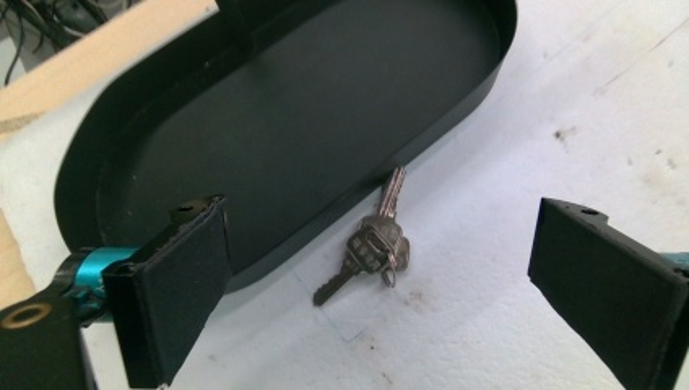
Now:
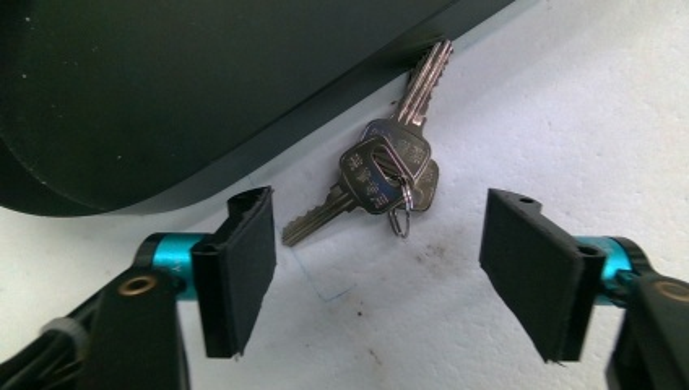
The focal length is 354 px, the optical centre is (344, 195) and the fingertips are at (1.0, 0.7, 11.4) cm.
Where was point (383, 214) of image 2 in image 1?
[378, 275]
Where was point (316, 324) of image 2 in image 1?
[342, 360]
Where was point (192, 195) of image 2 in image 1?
[253, 276]
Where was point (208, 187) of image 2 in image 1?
[264, 269]
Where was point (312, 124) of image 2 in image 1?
[327, 223]
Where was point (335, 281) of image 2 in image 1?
[352, 327]
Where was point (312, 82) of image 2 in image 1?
[323, 197]
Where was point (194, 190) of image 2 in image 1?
[255, 272]
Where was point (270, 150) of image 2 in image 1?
[302, 241]
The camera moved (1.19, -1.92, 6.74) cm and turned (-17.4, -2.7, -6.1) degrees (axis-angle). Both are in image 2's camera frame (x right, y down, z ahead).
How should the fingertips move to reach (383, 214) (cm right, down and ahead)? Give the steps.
In image 1: (378, 275)
Lens distortion: small
Without the rotation = (378, 275) rotated by (17.4, 2.7, 6.1) degrees = (391, 170)
Shift in y = 170 - 214 = -44 px
Pixels from centre = 170 - 195 = -25 px
Depth = (focal length · move down - pixels from centre · move ahead) / shift = (354 · (-1.92) - (-25) · 6.74) / (-44) = (-679.68 - (-168.5)) / (-44) = -511.18 / (-44) = 11.6 cm
Right of the camera = (x - centre x) · depth / focal length = (383 - 344) · 11.6 / 354 = 1.3 cm
Down from the camera = (y - centre y) · depth / focal length = (214 - 195) · 11.6 / 354 = 0.6 cm
From the fingertips = (right, down, depth) - fingertips = (1.3, 0.6, 11.6) - (1.0, 0.7, 11.4) = (0.3, -0.1, 0.2) cm
Would the fingertips close on that exact spot? yes
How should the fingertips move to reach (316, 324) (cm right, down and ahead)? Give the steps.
In image 1: (342, 360)
Lens distortion: small
Without the rotation = (342, 360) rotated by (17.4, 2.7, 6.1) degrees = (348, 242)
Shift in y = 242 - 324 = -82 px
Pixels from centre = 242 - 195 = 47 px
Depth = (focal length · move down - pixels from centre · move ahead) / shift = (354 · (-1.92) - 47 · 6.74) / (-82) = (-679.68 - 316.78) / (-82) = -996.46 / (-82) = 12.2 cm
Right of the camera = (x - centre x) · depth / focal length = (316 - 344) · 12.2 / 354 = -1.0 cm
Down from the camera = (y - centre y) · depth / focal length = (324 - 195) · 12.2 / 354 = 4.4 cm
From the fingertips = (right, down, depth) - fingertips = (-1.0, 4.4, 12.2) - (1.0, 0.7, 11.4) = (-2.0, 3.7, 0.8) cm
Would the fingertips close on that exact spot? no
